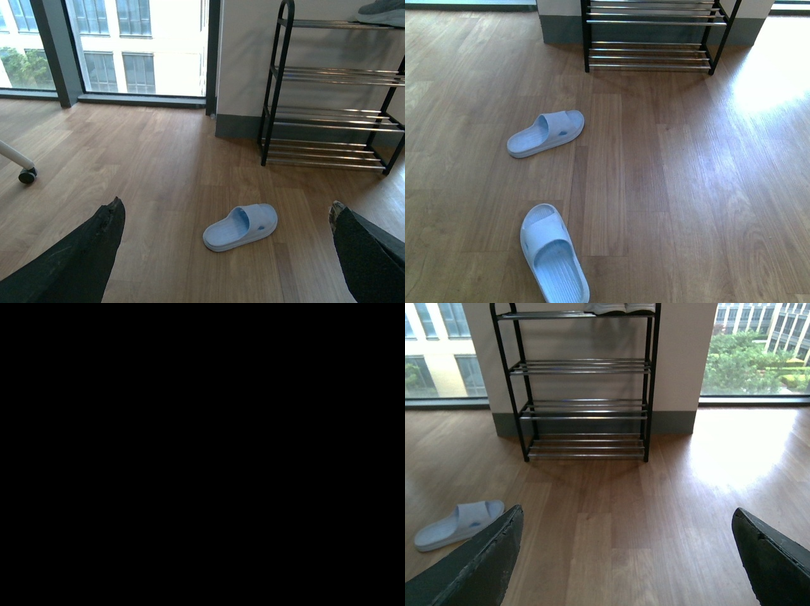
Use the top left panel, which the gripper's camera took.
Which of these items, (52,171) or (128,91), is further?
(128,91)

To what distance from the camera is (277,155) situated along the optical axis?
3.430ft

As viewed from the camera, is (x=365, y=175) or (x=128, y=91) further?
(x=128, y=91)

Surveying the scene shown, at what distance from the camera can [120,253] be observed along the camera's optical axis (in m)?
0.654

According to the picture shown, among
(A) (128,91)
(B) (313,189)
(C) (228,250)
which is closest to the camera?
(C) (228,250)

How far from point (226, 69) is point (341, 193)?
68.0cm

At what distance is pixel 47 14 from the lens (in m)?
1.346

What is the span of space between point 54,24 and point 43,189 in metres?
1.041

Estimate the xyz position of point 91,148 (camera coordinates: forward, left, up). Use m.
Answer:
(1.105, 0.485, 0.027)

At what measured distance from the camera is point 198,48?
1.675 meters

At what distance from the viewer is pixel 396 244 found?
0.074m

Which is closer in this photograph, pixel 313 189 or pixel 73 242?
pixel 73 242

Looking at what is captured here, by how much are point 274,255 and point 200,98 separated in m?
1.161

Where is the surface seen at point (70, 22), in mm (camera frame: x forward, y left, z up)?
(1489, 783, 791)

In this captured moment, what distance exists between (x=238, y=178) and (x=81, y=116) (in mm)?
991

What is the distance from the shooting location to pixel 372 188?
871 mm

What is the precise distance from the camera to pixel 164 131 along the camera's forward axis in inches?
48.94

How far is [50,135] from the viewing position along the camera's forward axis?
1208 mm

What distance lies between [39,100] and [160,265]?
1.538 metres

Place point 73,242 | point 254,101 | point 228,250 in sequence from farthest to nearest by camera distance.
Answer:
point 254,101, point 228,250, point 73,242

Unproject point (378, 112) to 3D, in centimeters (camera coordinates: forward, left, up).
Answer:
(111.2, -78.4, 18.8)

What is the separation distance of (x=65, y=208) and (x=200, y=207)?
0.427 metres

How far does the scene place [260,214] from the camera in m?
0.711
